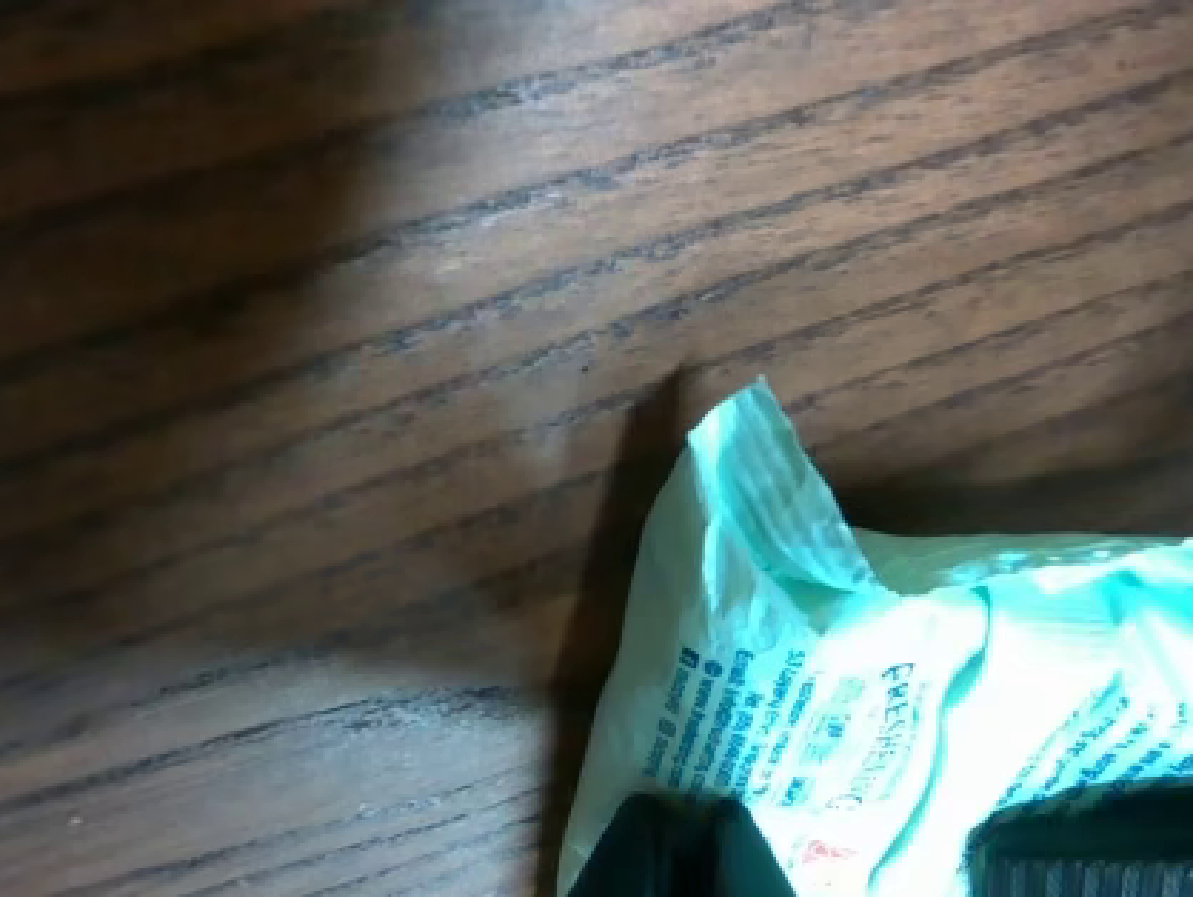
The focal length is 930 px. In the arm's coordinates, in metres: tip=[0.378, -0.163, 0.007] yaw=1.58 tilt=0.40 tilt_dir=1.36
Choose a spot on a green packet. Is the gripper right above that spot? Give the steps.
Green packet: at (886, 684)
Spot straight below the gripper: (621, 737)
Offset right in the picture ~ 0.021 m
Offset up in the picture ~ 0.017 m
Picture right, in the arm's axes = (cos(yaw), sin(yaw)) = (cos(1.58), sin(1.58)) = (-0.009, 1.000)
Picture up, in the arm's axes = (-sin(yaw), cos(yaw)) = (-1.000, -0.009)
Move = offset right * picture right + offset up * picture up = 0.021 * (-0.009, 1.000) + 0.017 * (-1.000, -0.009) = (-0.017, 0.021) m
Goal = tip + move = (0.378, -0.163) + (-0.017, 0.021) = (0.361, -0.142) m
Distance to move = sqrt((-0.017)**2 + 0.021**2) = 0.027 m
Lined up (within 0.02 m)? 0.027 >= 0.02, so no
